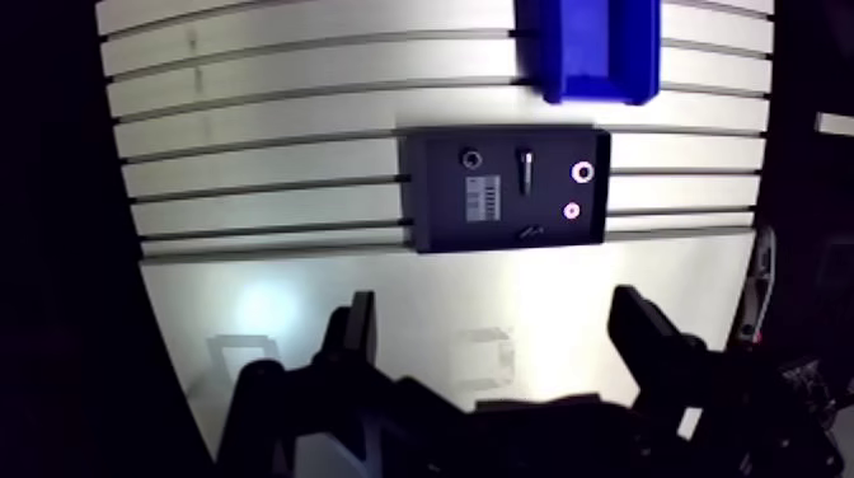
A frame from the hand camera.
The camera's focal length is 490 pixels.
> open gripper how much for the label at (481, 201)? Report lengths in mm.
37 mm
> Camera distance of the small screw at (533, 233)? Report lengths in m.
0.530 m
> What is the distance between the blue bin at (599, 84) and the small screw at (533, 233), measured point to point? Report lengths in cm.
17.9 cm
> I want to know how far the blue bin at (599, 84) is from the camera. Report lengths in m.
0.456 m
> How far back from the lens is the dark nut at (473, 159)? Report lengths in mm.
496 mm
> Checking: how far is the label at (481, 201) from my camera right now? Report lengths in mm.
519 mm
